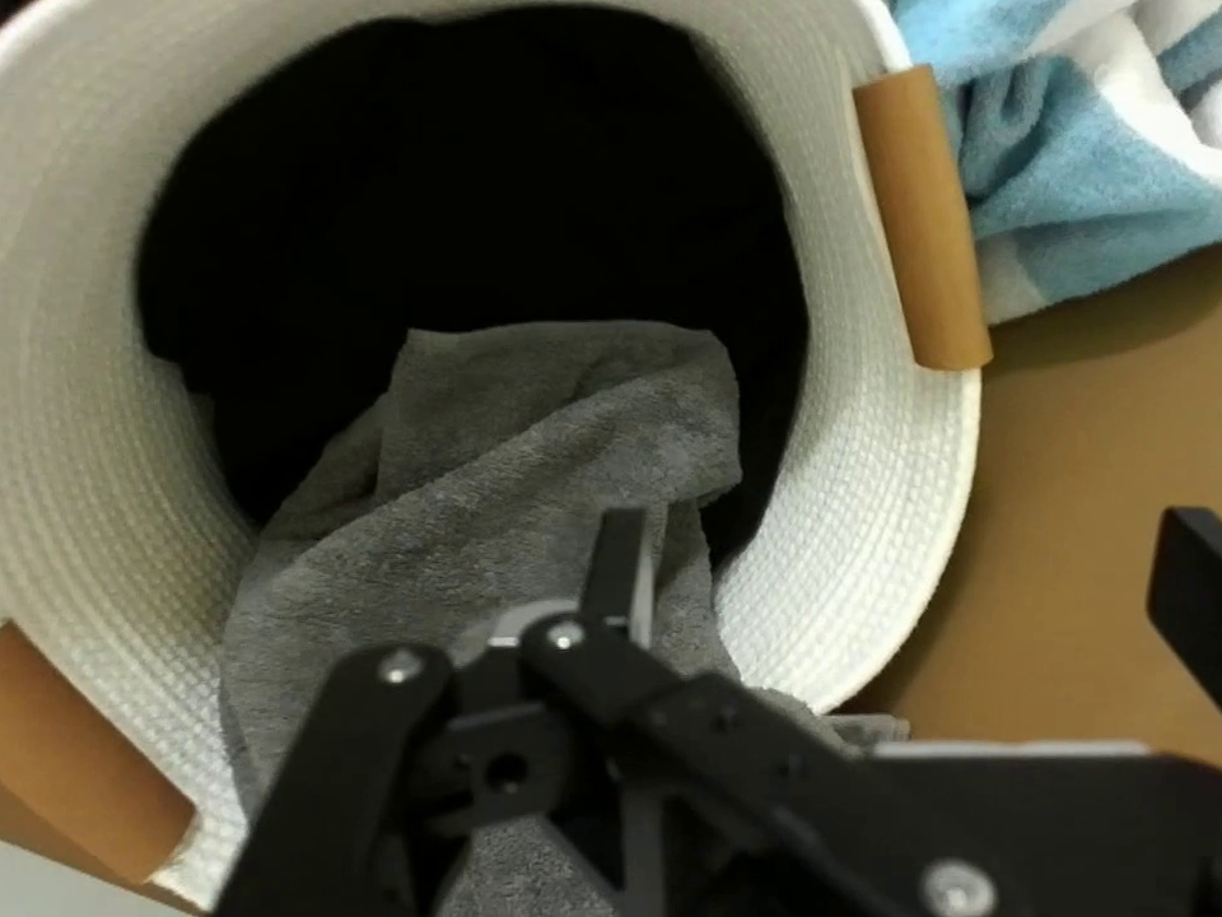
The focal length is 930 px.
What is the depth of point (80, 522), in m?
0.408
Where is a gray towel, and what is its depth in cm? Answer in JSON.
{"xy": [539, 424], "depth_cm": 45.9}
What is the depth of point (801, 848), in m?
0.075
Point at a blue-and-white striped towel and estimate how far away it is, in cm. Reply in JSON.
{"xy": [1150, 112], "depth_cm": 35.5}
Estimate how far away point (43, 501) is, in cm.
39.0
